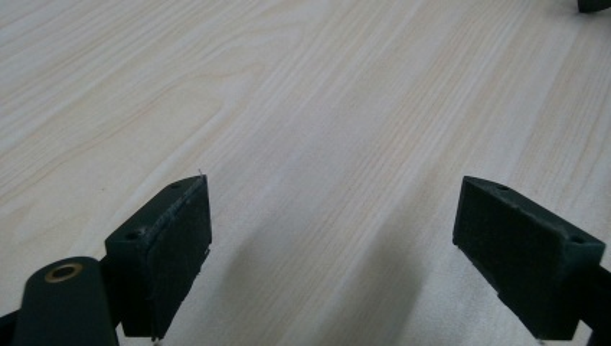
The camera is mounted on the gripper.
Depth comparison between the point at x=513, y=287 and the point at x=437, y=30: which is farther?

The point at x=437, y=30

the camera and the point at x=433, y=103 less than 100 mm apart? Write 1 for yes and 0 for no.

0

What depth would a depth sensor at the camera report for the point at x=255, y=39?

About 170 mm

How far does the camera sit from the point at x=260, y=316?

About 108 mm

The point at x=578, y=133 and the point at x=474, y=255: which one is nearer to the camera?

The point at x=474, y=255

